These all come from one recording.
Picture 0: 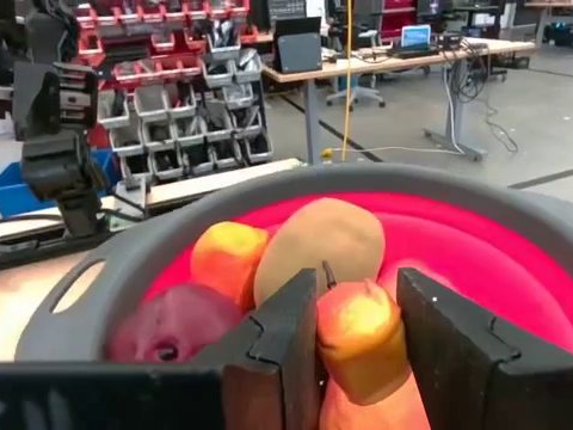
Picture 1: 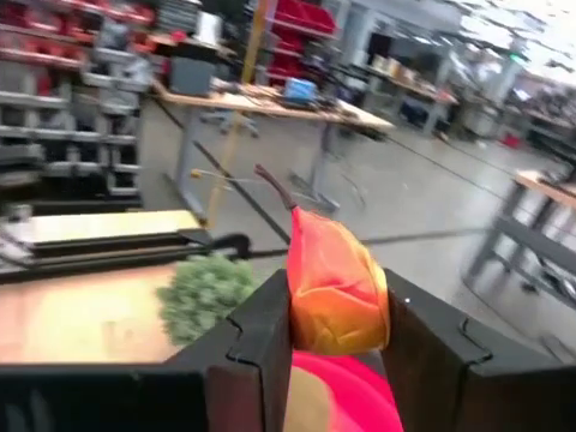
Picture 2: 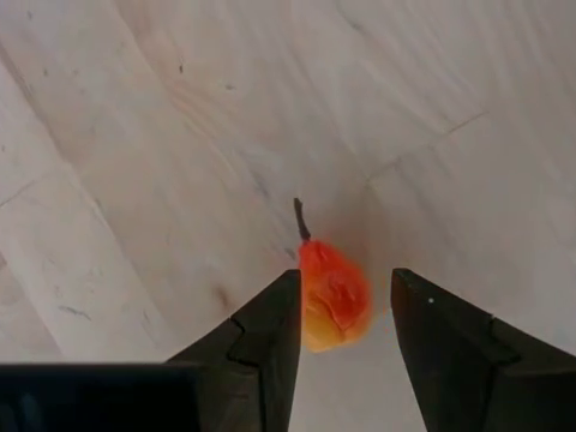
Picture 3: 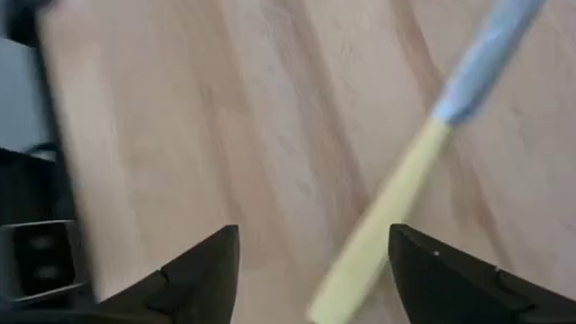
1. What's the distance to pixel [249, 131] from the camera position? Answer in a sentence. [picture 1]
Looking through the camera, pixel [249, 131] is about 4.584 m away.
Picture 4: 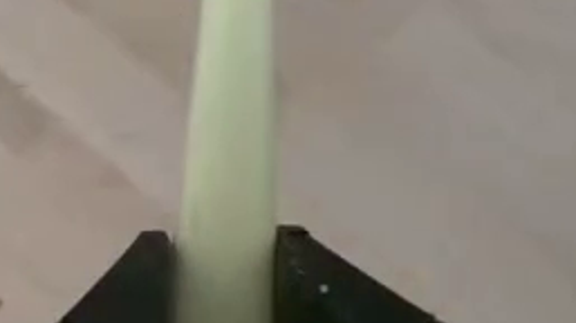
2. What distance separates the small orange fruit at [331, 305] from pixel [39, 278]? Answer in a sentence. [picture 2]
distance from the small orange fruit at [331, 305] to pixel [39, 278] is roughly 0.125 m
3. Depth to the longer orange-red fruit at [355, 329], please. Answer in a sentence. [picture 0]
Along the camera's viewing axis, the longer orange-red fruit at [355, 329] is 0.093 m out.
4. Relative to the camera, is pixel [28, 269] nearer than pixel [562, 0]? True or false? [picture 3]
False.
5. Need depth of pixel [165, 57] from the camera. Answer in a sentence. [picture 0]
Looking through the camera, pixel [165, 57] is about 2.085 m away.
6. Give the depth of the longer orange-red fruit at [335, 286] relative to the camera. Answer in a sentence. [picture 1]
As far as I can tell, the longer orange-red fruit at [335, 286] is 0.085 m from the camera.
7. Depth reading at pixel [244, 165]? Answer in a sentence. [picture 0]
As far as I can tell, pixel [244, 165] is 2.366 m from the camera.
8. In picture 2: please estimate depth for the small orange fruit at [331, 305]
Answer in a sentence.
The small orange fruit at [331, 305] appears at a camera distance of 0.115 m.
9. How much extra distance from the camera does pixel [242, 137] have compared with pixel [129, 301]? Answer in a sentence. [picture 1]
Pixel [242, 137] is farther from the camera than pixel [129, 301] by 3.715 m.
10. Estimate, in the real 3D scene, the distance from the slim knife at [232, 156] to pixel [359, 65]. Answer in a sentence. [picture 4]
Pixel [359, 65] lies at a distance from the slim knife at [232, 156] of about 0.217 m.
